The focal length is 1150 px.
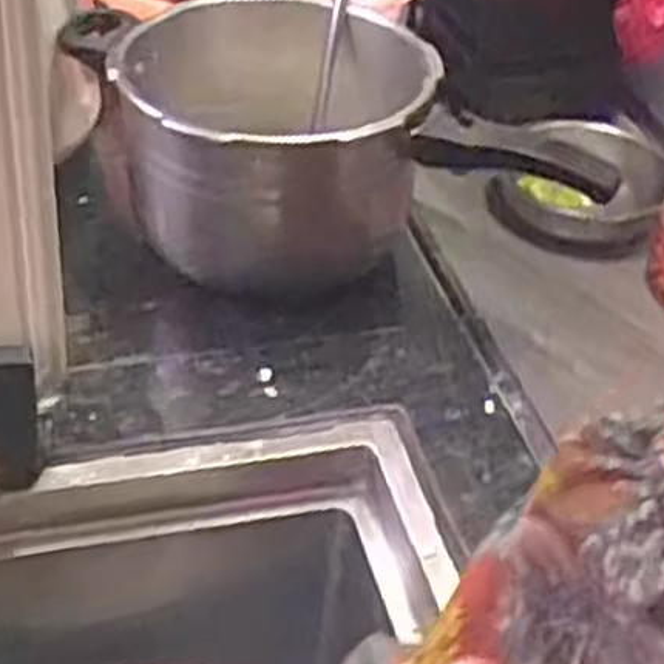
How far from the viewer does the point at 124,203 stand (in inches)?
34.78

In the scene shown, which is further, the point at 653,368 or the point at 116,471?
the point at 653,368

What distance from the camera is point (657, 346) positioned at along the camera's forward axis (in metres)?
2.005

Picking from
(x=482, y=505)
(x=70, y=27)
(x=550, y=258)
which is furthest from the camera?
(x=550, y=258)

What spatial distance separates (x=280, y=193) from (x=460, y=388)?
0.162 m

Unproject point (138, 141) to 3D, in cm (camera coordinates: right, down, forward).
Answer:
(-14.1, -13.9, 82.3)

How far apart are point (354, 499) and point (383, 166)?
20.4 cm

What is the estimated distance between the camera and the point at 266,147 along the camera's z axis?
2.168 feet

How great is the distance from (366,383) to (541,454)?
11.5 centimetres

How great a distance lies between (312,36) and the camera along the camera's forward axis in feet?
2.852

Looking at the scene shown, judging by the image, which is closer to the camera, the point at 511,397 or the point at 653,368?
the point at 511,397

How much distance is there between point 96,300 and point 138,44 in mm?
172

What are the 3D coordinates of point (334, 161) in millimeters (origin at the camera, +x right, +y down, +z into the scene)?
(1, -103, 686)

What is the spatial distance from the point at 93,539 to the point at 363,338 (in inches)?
8.43

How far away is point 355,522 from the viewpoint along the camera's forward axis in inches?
27.36

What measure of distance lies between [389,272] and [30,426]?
0.270 meters

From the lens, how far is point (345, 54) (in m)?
0.809

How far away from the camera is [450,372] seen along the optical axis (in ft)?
2.365

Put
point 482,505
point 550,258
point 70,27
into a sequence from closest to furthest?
point 482,505, point 70,27, point 550,258

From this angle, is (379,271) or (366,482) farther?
(379,271)

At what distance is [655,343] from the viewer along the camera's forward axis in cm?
200.8

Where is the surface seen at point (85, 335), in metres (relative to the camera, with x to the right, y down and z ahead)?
(-0.156, 0.002, 0.717)

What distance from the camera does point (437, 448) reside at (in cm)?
67.1
